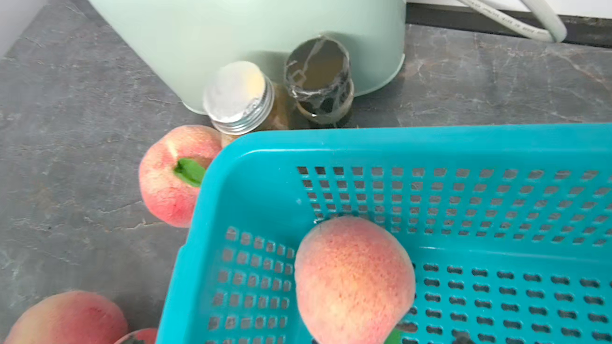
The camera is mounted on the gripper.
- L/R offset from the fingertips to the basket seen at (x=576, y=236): right: 165 millimeters
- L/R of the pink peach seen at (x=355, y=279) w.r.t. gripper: right
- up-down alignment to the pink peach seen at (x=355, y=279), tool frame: down: 48 millimeters
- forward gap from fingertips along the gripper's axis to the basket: 82 millimeters
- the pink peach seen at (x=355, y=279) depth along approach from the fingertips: 56 millimeters
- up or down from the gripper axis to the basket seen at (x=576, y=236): down
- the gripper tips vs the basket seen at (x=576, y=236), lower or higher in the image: lower
